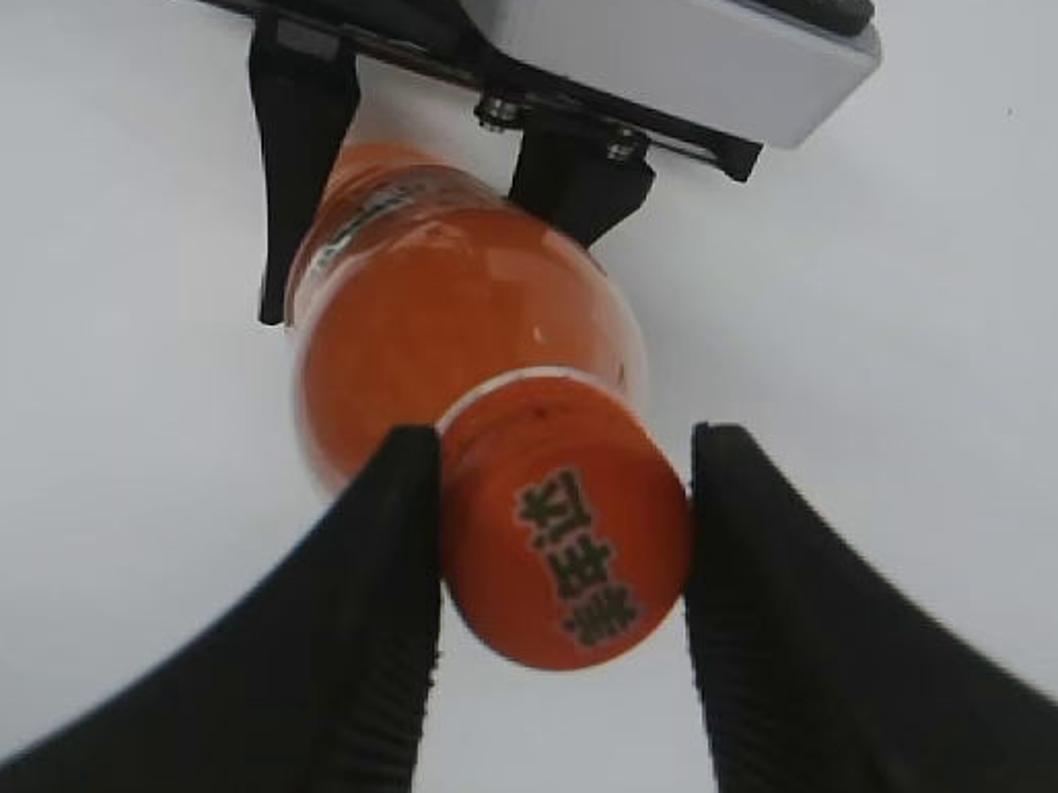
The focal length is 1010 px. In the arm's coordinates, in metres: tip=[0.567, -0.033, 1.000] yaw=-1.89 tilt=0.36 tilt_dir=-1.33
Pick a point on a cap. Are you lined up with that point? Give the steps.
Cap: at (565, 546)
Spot straight below the gripper: (569, 509)
Error right in the image ≈ -0.003 m
Error up in the image ≈ 0.000 m
Image right, in the arm's axes = (cos(yaw), sin(yaw)) = (cos(-1.89), sin(-1.89)) = (-0.314, -0.949)
Image up, in the arm's axes = (-sin(yaw), cos(yaw)) = (0.949, -0.314)
Move = error right · image right + error up · image up = -0.003 · (-0.314, -0.949) + 0.000 · (0.949, -0.314) = (0.001, 0.003) m
Goal = tip + move = (0.567, -0.033) + (0.001, 0.003) = (0.568, -0.030) m
Length of the move = √(0.001² + 0.003²) = 0.003 m
Lined up (within 0.02 m)? 0.003 < 0.02, so yes
